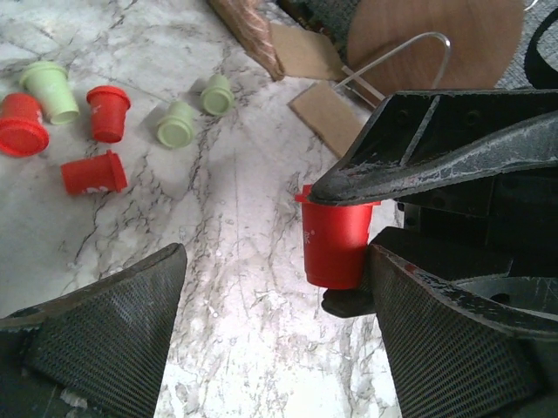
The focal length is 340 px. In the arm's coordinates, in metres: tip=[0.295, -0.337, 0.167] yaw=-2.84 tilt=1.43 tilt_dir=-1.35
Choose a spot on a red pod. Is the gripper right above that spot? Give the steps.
Red pod: pixel (109, 102)
Spot straight below the gripper: (264, 251)
Error right in the picture ≈ -0.087 m
Error up in the picture ≈ 0.171 m
Picture right, in the arm's axes = (cos(yaw), sin(yaw)) = (cos(-2.84), sin(-2.84)) = (-0.955, -0.297)
Picture up, in the arm's axes = (-sin(yaw), cos(yaw)) = (0.297, -0.955)
Move = error right × picture right + error up × picture up = -0.087 × (-0.955, -0.297) + 0.171 × (0.297, -0.955) = (0.134, -0.137) m
Target = tip + move = (0.295, -0.337) + (0.134, -0.137) = (0.429, -0.474) m
Length of the move = √(0.134² + (-0.137)²) = 0.192 m
Lined up (within 0.02 m)? 0.192 ≥ 0.02, so no
